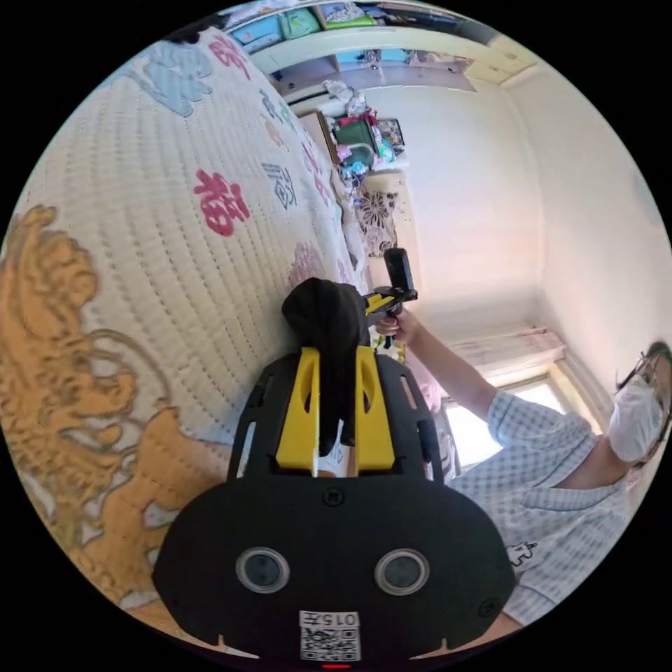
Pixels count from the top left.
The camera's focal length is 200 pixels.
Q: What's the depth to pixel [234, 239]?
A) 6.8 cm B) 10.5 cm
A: B
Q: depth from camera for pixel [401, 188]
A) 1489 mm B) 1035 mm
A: A
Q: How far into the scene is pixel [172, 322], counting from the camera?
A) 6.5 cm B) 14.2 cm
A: A
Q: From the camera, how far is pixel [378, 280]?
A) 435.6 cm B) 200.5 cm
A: B
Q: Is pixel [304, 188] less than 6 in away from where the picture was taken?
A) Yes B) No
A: B
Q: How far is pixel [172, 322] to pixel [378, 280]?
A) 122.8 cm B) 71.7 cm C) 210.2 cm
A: C
